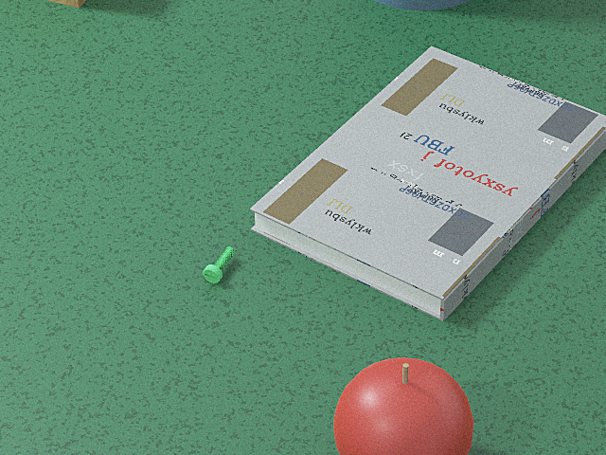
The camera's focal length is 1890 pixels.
depth check: the book located at 433,180 beyond pixel 389,400? (Y/N) Answer: Y
Now find how far pixel 526,111 is from the book located at 433,180. Answer: 79 millimetres
depth of pixel 436,267 Answer: 933 millimetres
